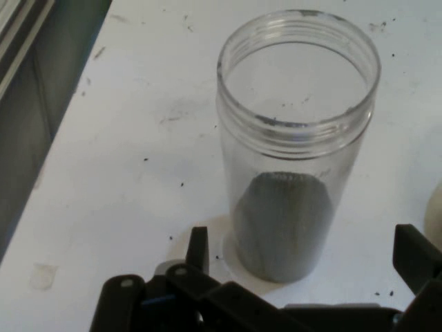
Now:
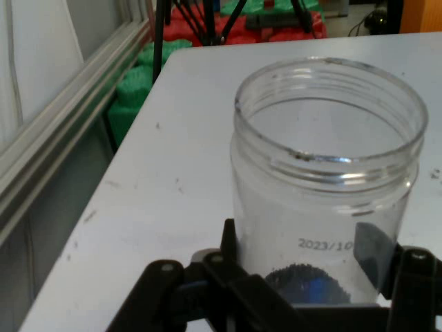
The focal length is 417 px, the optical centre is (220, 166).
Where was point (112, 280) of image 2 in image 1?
[126, 118]
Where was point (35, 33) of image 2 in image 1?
out of view
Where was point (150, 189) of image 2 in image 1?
[158, 27]
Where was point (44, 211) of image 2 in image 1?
[48, 40]
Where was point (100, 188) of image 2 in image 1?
[106, 23]
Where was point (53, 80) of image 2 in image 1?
out of view
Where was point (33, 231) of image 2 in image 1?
[40, 60]
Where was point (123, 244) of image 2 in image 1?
[134, 84]
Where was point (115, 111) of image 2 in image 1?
out of view
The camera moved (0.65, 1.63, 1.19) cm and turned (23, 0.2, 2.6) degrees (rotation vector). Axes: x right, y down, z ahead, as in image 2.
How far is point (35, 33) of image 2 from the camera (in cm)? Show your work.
In image 1: out of view, so can't triangulate
Depth ≈ 71.0 cm
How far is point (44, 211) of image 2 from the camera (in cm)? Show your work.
In image 1: (48, 40)
Lens distortion: small
Corrected for the turn = (48, 40) rotated by (-23, -0.2, -2.6) degrees = (51, 219)
Disparity in y = 219 - 211 = 8 px, too small to triangulate
Depth ≈ 72.0 cm
